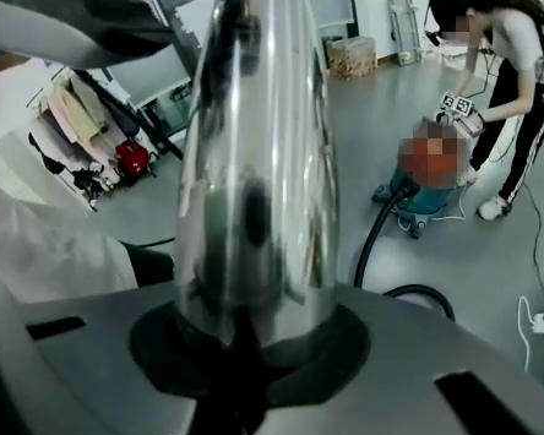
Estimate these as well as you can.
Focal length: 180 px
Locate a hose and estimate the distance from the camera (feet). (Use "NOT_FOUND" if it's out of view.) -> [373, 235], 2.6 feet
